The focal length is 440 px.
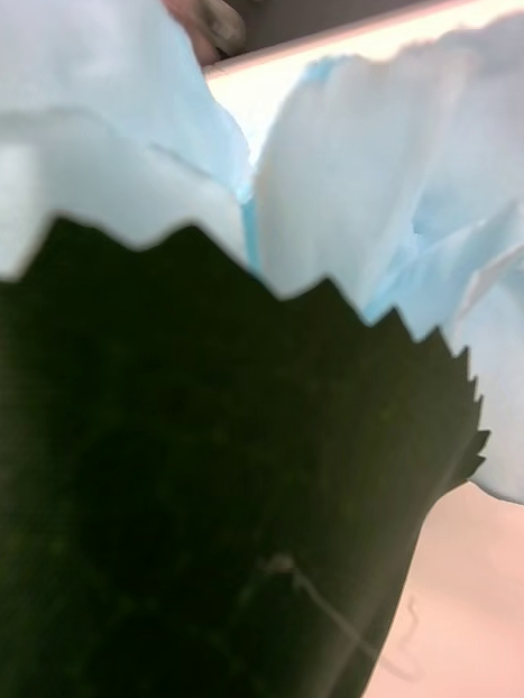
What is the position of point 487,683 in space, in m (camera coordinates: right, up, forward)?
(0.132, -0.196, 0.254)

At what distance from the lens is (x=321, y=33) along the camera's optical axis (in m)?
1.297

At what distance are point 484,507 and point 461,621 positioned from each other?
0.231 feet

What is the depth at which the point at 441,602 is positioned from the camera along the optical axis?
27.3 cm

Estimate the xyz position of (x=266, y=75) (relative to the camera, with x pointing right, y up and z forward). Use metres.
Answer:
(0.004, 0.264, 0.425)

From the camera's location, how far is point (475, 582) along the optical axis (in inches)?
10.44

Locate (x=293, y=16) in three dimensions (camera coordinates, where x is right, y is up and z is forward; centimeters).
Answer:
(9.8, 103.5, 136.8)

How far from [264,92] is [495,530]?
41.5cm

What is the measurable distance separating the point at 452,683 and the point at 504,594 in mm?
65

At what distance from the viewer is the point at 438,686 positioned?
0.876ft

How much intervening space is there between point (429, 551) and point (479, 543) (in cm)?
3.1

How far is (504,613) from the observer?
0.255 m

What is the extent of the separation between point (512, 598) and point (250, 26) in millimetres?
1727

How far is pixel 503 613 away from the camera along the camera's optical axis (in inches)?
10.05

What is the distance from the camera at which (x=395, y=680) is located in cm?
28.0

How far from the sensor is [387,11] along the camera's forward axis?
3.889ft

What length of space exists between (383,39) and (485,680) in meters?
0.460

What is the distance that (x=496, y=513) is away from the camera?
0.265 metres
